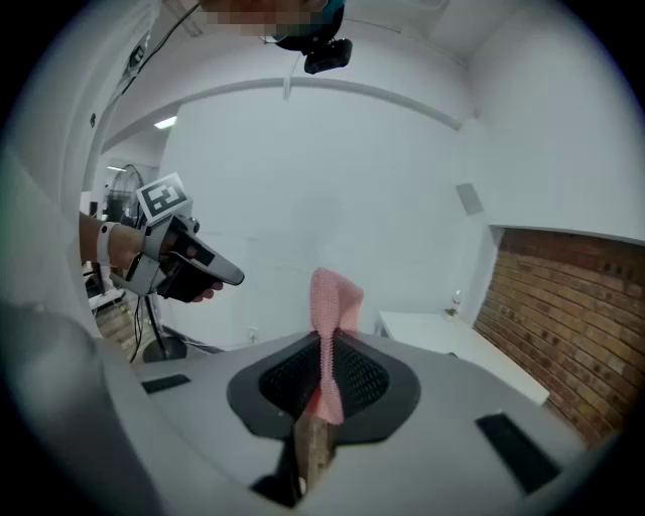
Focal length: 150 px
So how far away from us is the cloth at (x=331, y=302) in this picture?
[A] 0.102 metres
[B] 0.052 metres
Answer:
A
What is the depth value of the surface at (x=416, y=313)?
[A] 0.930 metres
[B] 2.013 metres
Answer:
A
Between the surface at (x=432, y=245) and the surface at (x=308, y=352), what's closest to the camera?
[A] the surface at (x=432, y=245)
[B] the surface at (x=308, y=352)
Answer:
B
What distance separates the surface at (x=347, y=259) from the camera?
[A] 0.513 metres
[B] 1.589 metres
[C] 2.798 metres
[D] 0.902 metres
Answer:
D
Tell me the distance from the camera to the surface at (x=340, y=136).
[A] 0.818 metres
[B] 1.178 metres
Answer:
A
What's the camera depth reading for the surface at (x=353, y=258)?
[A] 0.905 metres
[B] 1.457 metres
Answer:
A
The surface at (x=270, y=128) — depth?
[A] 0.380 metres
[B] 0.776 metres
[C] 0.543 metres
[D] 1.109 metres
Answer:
B
